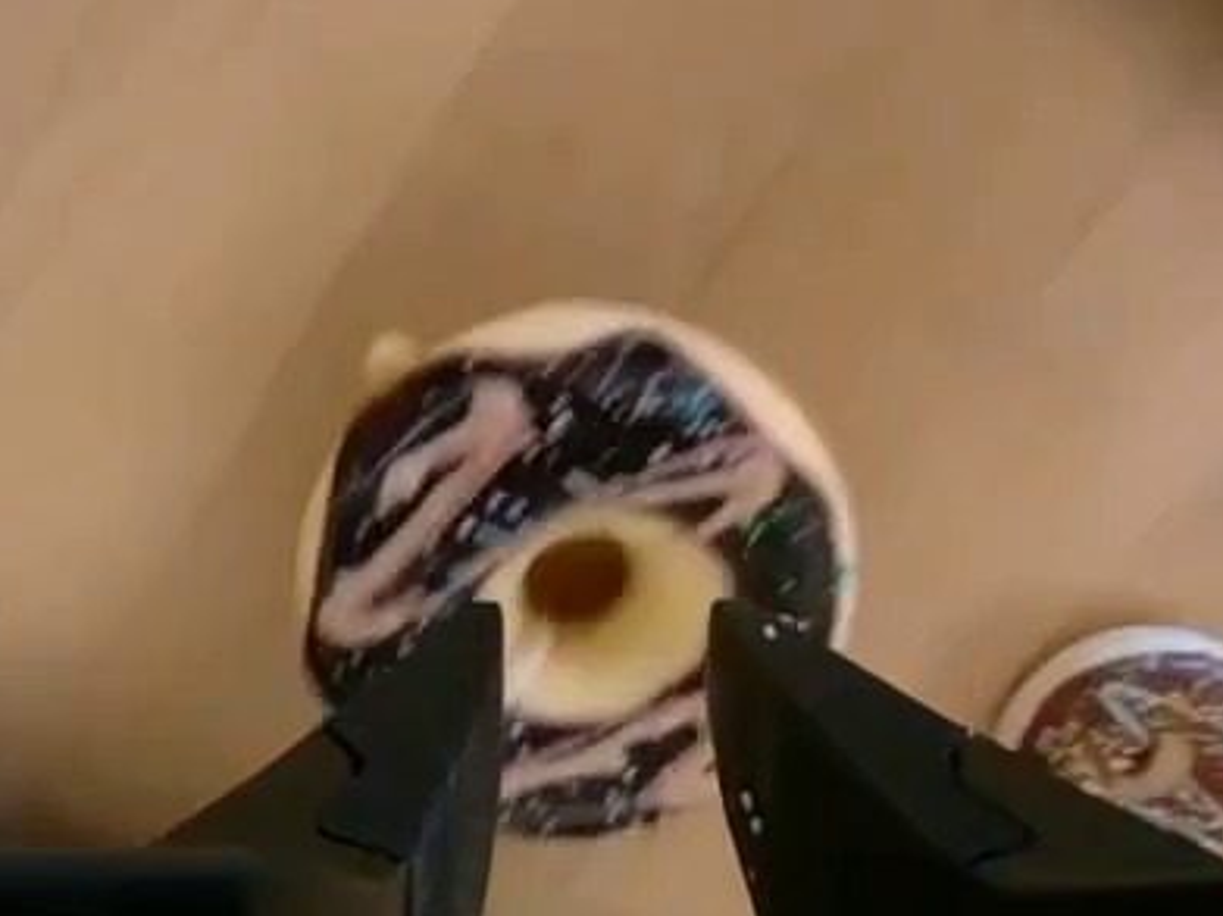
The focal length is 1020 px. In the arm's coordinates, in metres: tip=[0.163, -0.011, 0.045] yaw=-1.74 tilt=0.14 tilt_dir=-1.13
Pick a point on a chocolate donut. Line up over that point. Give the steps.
Chocolate donut: pixel (573, 561)
Going straight down, the gripper lands at: (539, 566)
Offset right in the picture ~ 0.007 m
Offset up in the picture ~ -0.003 m
Picture right, in the arm's axes = (cos(yaw), sin(yaw)) = (cos(-1.74), sin(-1.74)) = (-0.168, -0.986)
Picture up, in the arm's axes = (-sin(yaw), cos(yaw)) = (0.986, -0.168)
Move = offset right * picture right + offset up * picture up = 0.007 * (-0.168, -0.986) + (-0.003) * (0.986, -0.168) = (-0.004, -0.006) m
Target = tip + move = (0.163, -0.011) + (-0.004, -0.006) = (0.159, -0.017) m
Distance to move = sqrt((-0.004)**2 + (-0.006)**2) = 0.007 m
Lined up already (within 0.02 m)? 0.007 < 0.02, so yes
